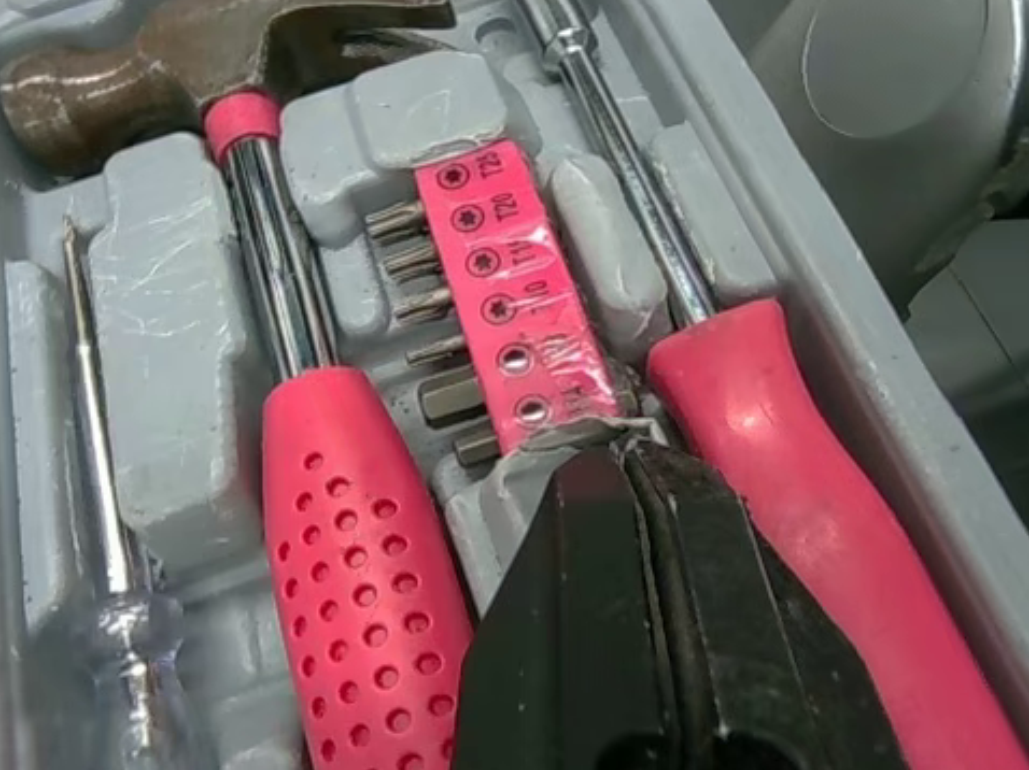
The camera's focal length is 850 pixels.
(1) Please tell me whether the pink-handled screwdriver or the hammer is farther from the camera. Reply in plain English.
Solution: The farther one is the hammer.
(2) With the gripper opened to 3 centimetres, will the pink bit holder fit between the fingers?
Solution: Yes.
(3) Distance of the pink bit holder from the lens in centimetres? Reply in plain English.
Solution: I'd estimate 10.3 centimetres.
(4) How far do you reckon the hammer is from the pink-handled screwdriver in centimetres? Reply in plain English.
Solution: Around 7.1 centimetres, point to point.
